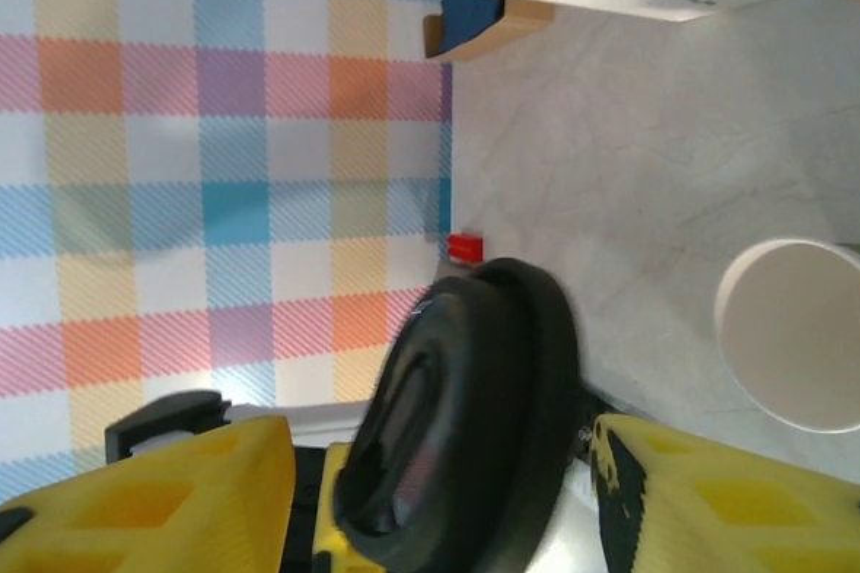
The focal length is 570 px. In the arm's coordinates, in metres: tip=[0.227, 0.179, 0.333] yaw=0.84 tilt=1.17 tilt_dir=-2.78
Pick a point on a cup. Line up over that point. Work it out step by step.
Cup: pixel (809, 312)
Spot straight below the gripper: (553, 421)
Error right in the picture ~ -0.090 m (measured parallel to the ground, though from here the point appears right of the landing spot)
Error up in the picture ~ -0.012 m (measured parallel to the ground, though from here the point appears above the landing spot)
Picture right, in the arm's axes = (cos(yaw), sin(yaw)) = (cos(0.84), sin(0.84)) = (0.667, 0.745)
Picture up, in the arm's axes = (-sin(yaw), cos(yaw)) = (-0.745, 0.667)
Move = error right * picture right + error up * picture up = -0.090 * (0.667, 0.745) + (-0.012) * (-0.745, 0.667) = (-0.051, -0.075) m
Target = tip + move = (0.227, 0.179) + (-0.051, -0.075) = (0.176, 0.104) m
Distance to move = sqrt((-0.051)**2 + (-0.075)**2) = 0.091 m
Lined up to begin with (within 0.02 m)? 0.091 >= 0.02, so no
